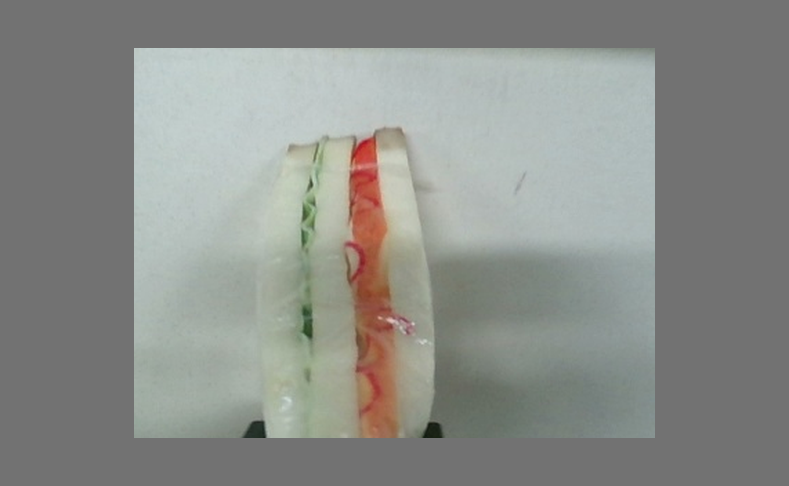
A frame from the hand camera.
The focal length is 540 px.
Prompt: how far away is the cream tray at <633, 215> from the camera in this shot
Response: Approximately 22.6 cm

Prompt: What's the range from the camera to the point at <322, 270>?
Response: Approximately 15.3 cm

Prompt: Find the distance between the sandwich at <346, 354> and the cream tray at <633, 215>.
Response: Approximately 14.8 cm

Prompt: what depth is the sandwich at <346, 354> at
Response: Approximately 14.0 cm

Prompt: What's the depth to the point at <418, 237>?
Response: Approximately 16.4 cm

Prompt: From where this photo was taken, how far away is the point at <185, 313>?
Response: Approximately 21.4 cm

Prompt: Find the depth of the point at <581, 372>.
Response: Approximately 23.2 cm

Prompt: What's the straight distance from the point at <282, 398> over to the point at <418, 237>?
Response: Approximately 6.2 cm

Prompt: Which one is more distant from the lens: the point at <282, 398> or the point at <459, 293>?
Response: The point at <459, 293>

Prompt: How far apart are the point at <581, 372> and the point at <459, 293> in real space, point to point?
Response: Approximately 6.5 cm

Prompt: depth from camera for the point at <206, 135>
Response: Approximately 20.8 cm

